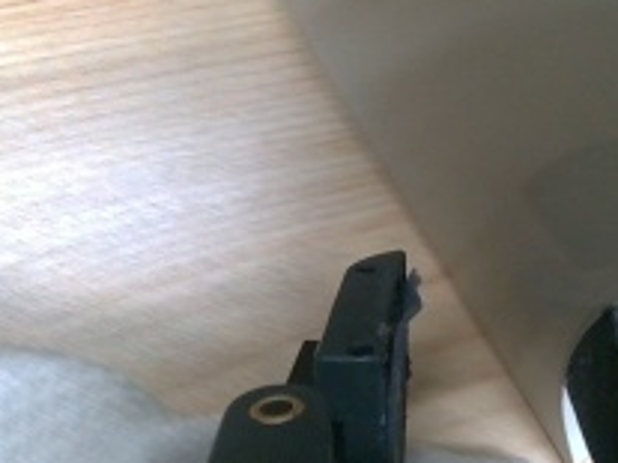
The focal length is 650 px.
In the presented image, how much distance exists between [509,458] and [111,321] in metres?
0.079

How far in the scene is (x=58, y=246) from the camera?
12.7 centimetres

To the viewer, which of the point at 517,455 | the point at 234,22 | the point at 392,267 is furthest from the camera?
the point at 234,22

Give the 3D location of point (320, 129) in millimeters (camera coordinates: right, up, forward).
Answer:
(3, 21, 138)

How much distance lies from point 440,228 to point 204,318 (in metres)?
0.047

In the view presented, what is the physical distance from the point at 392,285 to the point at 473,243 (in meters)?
0.021

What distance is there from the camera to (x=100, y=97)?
13.6cm

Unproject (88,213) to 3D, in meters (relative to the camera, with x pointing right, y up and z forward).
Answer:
(-0.040, 0.003, 0.129)

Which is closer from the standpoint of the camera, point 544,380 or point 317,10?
point 544,380

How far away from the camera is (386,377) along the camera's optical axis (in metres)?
0.075

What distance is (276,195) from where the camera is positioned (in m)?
0.133

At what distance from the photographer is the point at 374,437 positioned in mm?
74

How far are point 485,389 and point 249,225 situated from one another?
0.186 ft

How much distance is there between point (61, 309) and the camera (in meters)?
0.123

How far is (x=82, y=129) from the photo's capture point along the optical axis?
0.133 metres

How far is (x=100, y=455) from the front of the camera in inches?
4.58

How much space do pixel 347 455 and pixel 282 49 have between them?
9.4 centimetres

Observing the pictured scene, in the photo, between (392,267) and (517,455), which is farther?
(517,455)

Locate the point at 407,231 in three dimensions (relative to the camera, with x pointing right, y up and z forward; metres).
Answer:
(0.021, 0.000, 0.132)

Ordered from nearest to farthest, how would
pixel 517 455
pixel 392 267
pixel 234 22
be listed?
pixel 392 267
pixel 517 455
pixel 234 22

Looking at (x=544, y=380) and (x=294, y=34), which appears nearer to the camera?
(x=544, y=380)

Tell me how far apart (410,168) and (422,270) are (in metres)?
0.022

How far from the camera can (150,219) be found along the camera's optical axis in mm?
129
